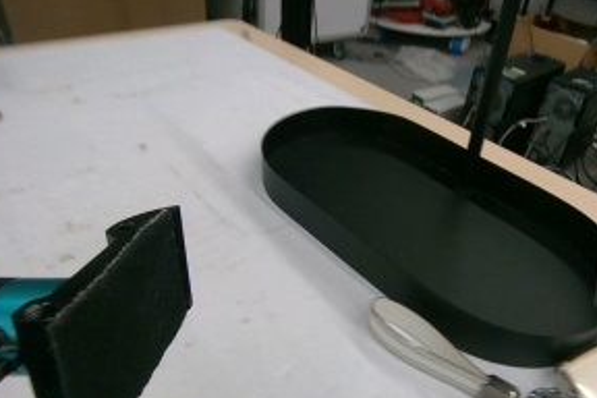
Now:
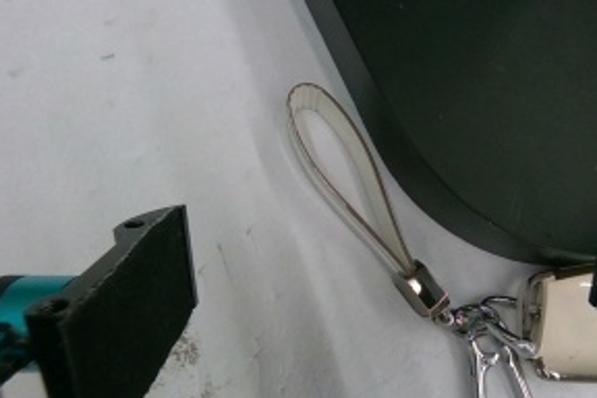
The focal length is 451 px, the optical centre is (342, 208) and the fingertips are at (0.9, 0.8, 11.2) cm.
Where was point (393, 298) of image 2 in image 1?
out of view
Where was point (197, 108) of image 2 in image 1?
[311, 335]
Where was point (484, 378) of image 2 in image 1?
out of view
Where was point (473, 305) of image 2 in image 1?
[533, 392]
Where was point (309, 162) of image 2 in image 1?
[398, 338]
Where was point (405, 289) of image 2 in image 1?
out of view
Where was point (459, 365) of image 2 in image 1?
out of view
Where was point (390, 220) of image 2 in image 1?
[460, 356]
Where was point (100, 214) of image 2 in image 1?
out of view
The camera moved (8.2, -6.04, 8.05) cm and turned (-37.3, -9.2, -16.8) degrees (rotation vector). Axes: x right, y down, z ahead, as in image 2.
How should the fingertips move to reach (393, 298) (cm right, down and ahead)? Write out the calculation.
In image 1: out of view, so can't triangulate
Estimated depth ≈ 15.8 cm
Right of the camera = (x - centre x) · depth / focal length = (393 - 342) · 15.8 / 451 = 1.8 cm
Down from the camera = (y - centre y) · depth / focal length = (298 - 208) · 15.8 / 451 = 3.2 cm
Offset = (right, down, depth) - fingertips = (1.8, 3.2, 15.8) - (0.9, 0.8, 11.2) = (0.9, 2.4, 4.6) cm
Between the fingers? no
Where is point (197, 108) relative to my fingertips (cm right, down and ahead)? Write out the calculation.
In image 1: (311, 335)
Lens distortion: small
Corrected for the turn = (311, 335) rotated by (37.3, 9.2, 16.8) degrees = (394, 30)
Disparity in x = 394 - 197 = 197 px
Pixels from centre = 394 - 342 = 52 px
Depth = (focal length · move right - pixels from centre · move ahead) / disparity = (451 · 8.2 - 52 · 8.05) / 197 = (3698.2 - 418.6) / 197 = 3279.6 / 197 = 16.6 cm
Right of the camera = (x - centre x) · depth / focal length = (197 - 342) · 16.6 / 451 = -5.3 cm
Down from the camera = (y - centre y) · depth / focal length = (108 - 208) · 16.6 / 451 = -3.7 cm
Offset = (right, down, depth) - fingertips = (-5.3, -3.7, 16.6) - (0.9, 0.8, 11.2) = (-6.2, -4.5, 5.4) cm
Between the fingers? no
